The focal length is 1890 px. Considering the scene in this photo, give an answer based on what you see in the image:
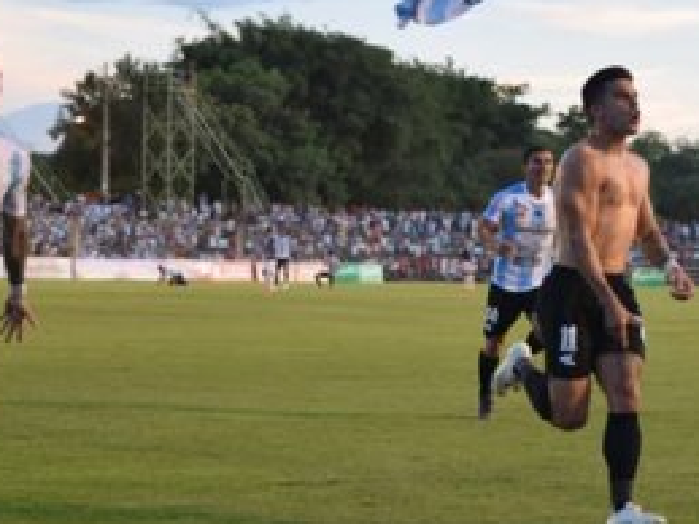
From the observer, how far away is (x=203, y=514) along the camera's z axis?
1006cm

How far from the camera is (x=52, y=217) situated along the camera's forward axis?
7180 cm

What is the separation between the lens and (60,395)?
18077 mm

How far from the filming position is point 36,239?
7097 cm

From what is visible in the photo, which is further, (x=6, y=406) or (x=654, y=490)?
(x=6, y=406)

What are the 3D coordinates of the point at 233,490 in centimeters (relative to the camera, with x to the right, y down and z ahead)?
(-67, 132, 1109)

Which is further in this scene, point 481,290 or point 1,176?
point 481,290

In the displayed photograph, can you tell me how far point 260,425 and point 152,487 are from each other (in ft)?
13.5

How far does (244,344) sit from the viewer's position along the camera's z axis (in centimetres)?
2759

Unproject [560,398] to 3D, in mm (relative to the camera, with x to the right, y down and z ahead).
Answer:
(1085, 705, 9726)

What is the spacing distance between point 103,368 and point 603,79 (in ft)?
43.2

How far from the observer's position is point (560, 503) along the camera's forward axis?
10.5 m

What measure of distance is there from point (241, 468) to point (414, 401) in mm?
5823

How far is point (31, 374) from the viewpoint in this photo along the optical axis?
2088 centimetres

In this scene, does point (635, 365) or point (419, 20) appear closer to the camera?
point (635, 365)

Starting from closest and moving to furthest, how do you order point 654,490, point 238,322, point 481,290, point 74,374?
1. point 654,490
2. point 74,374
3. point 238,322
4. point 481,290

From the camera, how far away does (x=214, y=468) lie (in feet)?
40.1

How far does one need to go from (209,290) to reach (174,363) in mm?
33668

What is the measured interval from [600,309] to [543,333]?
340 mm

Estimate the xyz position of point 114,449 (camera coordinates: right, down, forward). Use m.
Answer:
(-1.62, 1.30, 13.34)

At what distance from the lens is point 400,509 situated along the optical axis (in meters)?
10.2

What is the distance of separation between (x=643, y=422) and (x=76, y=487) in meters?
5.86

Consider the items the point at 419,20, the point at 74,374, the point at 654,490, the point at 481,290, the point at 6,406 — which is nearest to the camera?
the point at 654,490
